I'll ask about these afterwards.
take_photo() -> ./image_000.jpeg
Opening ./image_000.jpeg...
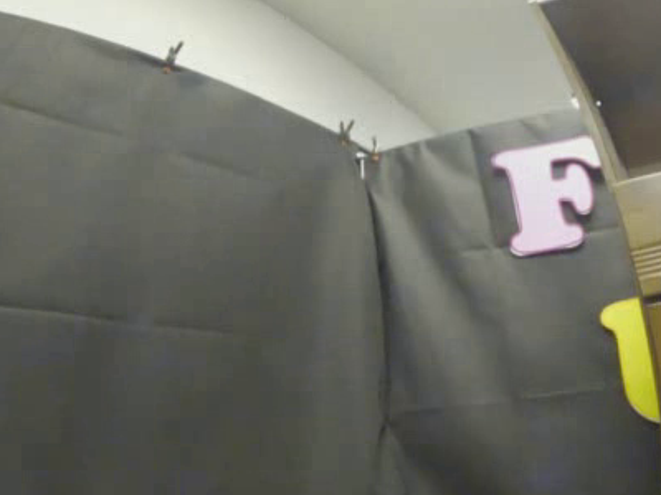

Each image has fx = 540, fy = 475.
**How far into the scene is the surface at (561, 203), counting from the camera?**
95.1 cm or so.

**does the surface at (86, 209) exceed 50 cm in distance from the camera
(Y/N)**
Y

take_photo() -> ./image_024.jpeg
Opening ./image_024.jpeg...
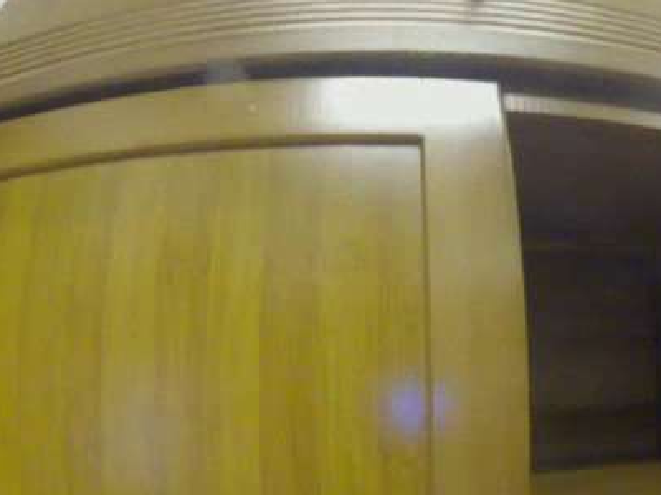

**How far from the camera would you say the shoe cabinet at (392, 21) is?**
That's 22.7 cm.

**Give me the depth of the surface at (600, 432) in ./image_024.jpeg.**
It's roughly 47.4 cm from the lens.

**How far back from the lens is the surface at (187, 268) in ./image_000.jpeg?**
It's about 85.1 cm away.

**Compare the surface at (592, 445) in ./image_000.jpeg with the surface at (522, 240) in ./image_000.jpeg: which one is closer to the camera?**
Should be the surface at (592, 445) in ./image_000.jpeg.

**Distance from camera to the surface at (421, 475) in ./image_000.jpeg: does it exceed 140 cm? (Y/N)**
N

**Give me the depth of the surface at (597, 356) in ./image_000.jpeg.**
Close to 81.3 cm.

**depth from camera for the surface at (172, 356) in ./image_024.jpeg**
The surface at (172, 356) in ./image_024.jpeg sits about 17.8 cm away.

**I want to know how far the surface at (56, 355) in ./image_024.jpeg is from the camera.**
Close to 17.9 cm.

